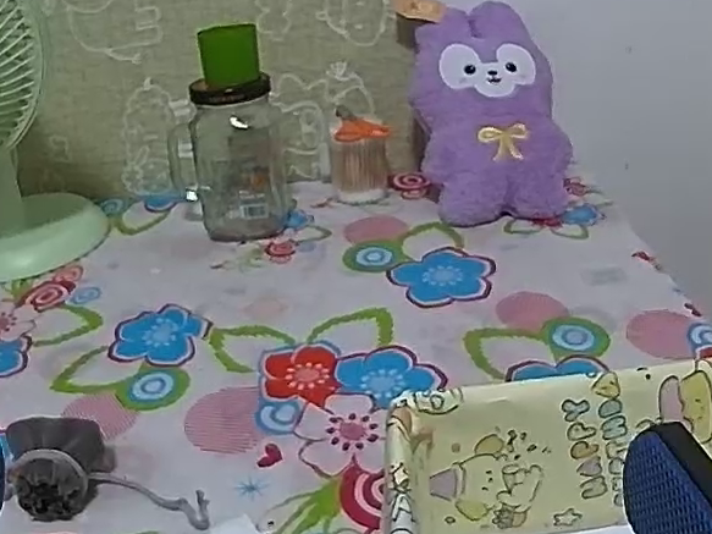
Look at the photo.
Which way should the purple plush slide to get closer to the centre of the photo, left or right?
left
After a vertical flip of this frame, where would the purple plush appear: left or right?
right
